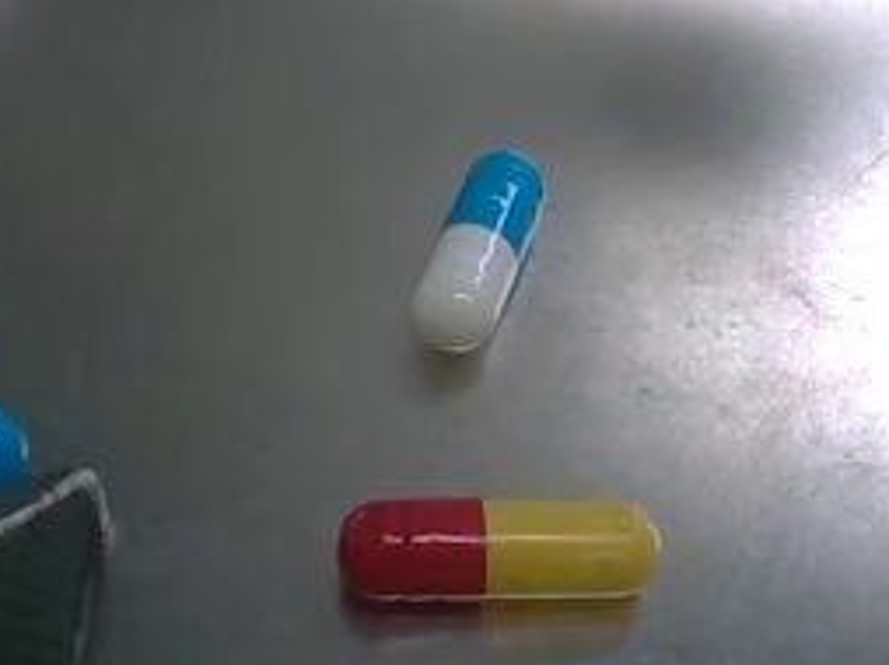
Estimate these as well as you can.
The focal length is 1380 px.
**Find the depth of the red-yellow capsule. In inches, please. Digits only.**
4.0

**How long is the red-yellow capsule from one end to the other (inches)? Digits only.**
0.9

